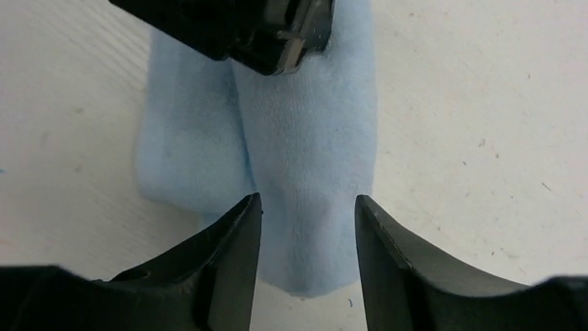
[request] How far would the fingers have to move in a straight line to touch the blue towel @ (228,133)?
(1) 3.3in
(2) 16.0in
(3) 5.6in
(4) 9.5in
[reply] 1
